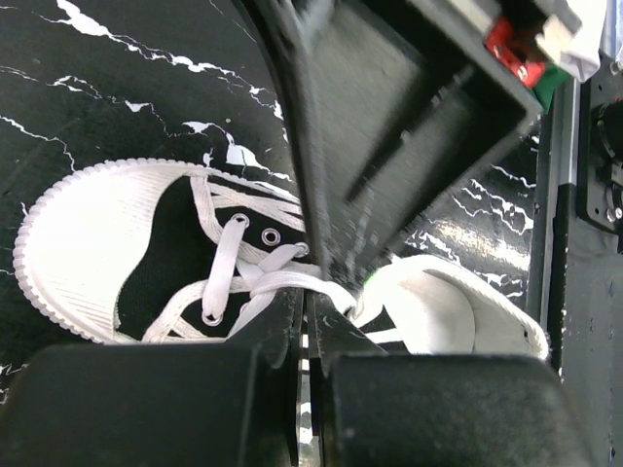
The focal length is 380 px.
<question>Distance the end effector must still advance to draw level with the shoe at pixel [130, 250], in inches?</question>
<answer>0.7 inches.</answer>
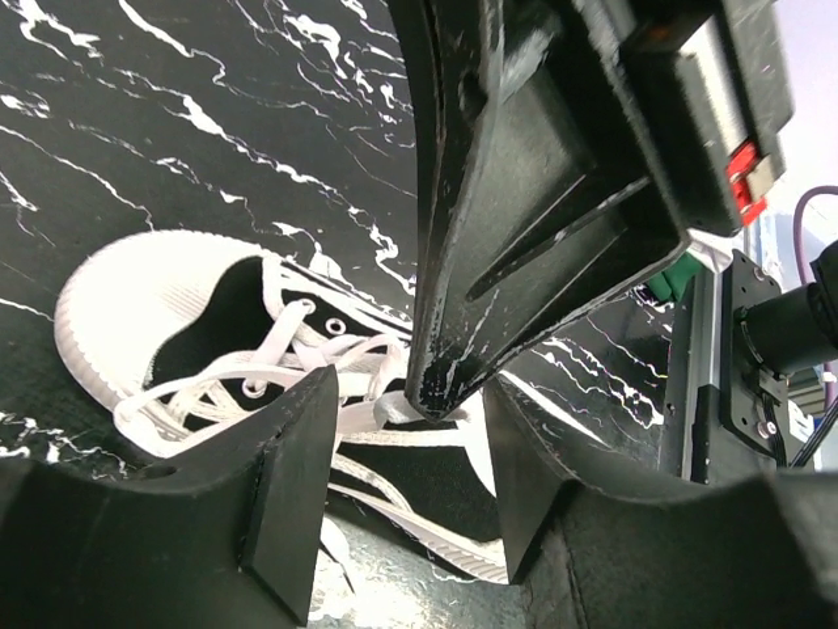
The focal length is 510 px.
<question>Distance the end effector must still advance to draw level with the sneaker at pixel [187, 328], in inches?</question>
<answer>1.7 inches.</answer>
